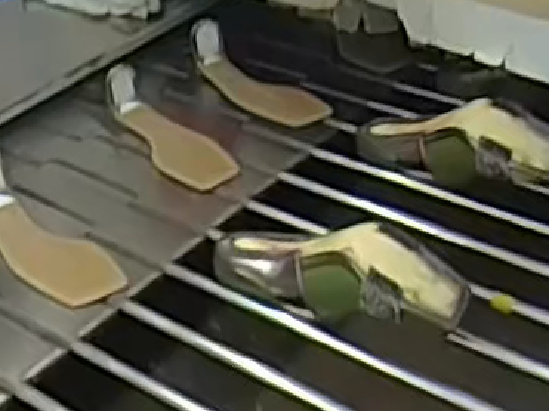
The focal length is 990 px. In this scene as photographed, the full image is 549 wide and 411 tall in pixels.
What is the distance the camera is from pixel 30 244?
907mm

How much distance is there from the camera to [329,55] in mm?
1250

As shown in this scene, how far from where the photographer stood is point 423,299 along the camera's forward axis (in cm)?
78.7

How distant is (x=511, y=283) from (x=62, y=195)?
44.7 cm

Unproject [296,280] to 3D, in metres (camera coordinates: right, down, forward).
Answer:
(0.017, 0.062, 0.835)

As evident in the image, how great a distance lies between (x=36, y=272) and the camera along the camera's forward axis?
34.67 inches

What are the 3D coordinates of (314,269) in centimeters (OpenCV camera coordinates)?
(3.2, 5.3, 82.9)

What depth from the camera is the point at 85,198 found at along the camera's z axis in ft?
3.27

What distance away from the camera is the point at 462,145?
3.191 feet

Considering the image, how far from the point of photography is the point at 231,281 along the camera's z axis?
0.88 metres

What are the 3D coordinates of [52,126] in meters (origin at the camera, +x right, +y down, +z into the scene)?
(-0.255, -0.091, 1.114)

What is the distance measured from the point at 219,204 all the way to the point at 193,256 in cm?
9.3

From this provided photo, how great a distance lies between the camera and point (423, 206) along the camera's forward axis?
39.44 inches

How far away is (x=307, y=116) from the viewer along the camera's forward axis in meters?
1.12
